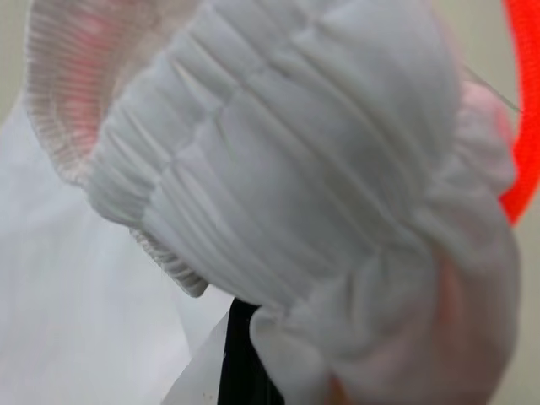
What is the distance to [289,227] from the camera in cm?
8.2

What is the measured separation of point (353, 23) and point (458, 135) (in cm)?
4.2

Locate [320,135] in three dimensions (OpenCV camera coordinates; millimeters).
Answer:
(13, -16, 82)

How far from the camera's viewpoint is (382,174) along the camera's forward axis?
86 millimetres

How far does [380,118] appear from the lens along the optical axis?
0.084m

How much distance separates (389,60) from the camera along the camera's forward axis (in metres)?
0.083

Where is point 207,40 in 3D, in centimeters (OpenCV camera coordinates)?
(-1.5, -4.1, 8.4)

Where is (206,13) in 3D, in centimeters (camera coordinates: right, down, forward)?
(-1.5, -4.8, 8.3)

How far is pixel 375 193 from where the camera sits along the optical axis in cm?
8.5

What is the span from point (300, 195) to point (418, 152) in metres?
0.035

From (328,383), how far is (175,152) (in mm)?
67

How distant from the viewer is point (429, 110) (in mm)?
87

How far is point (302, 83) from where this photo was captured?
0.083m

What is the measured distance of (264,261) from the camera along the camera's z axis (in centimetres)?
8.2

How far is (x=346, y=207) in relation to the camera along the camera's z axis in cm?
8.4

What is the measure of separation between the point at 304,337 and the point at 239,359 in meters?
0.020

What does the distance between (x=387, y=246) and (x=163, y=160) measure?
0.063 meters

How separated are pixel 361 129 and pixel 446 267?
44 mm
